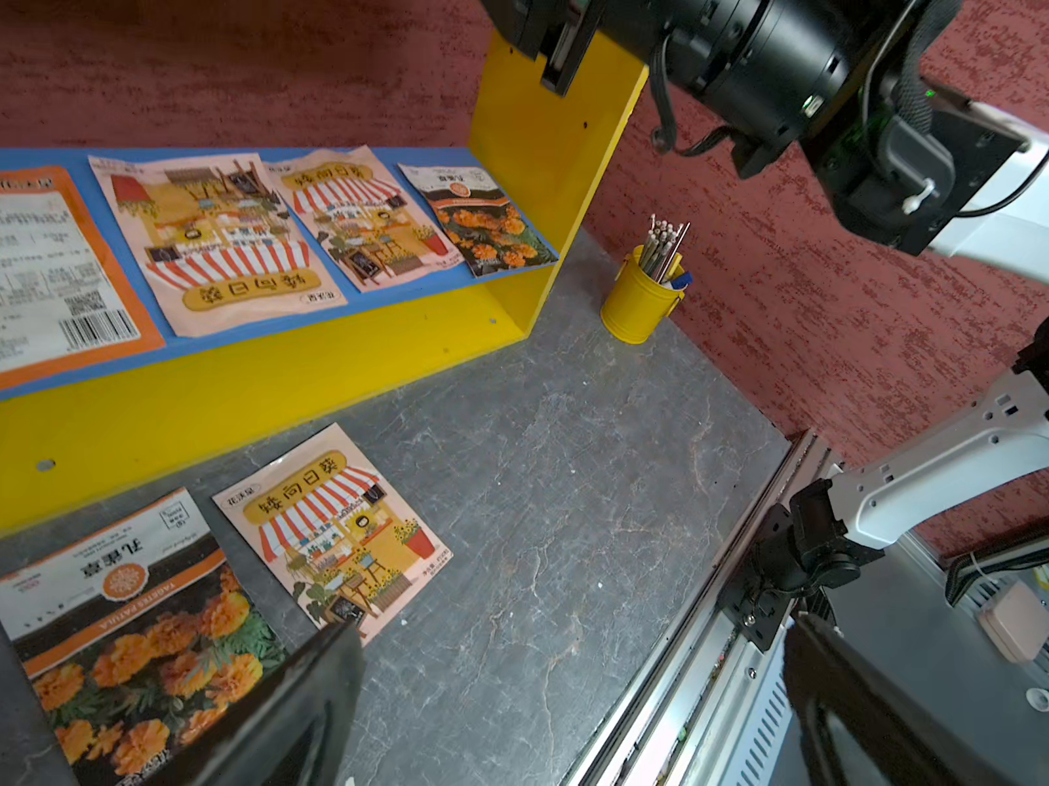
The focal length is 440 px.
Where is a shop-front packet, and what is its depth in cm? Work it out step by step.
Pixel: (333, 531)
Opposite edges: (271, 463), (402, 608)
Size in the image = sqrt((402 - 271)**2 + (608 - 463)**2) = 195 px
True size ~ 17.2 cm
Depth = focal length * true size / size in the image = 440 * 17.2 / 195 = 38.8 cm
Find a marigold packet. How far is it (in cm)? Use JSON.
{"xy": [129, 612], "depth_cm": 31.3}
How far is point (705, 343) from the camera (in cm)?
85.9
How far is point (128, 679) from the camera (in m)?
0.295
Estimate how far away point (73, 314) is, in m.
0.270
